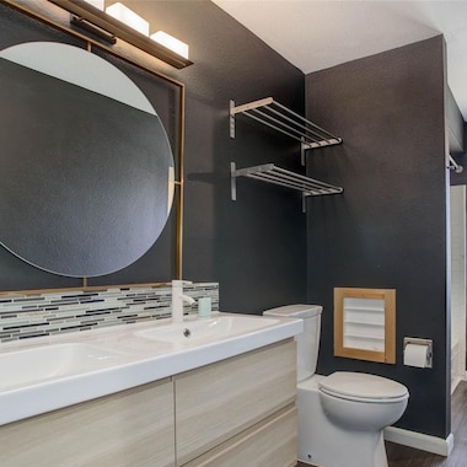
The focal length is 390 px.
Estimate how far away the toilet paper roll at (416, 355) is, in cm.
230.3
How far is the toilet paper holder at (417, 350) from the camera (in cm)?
233.2
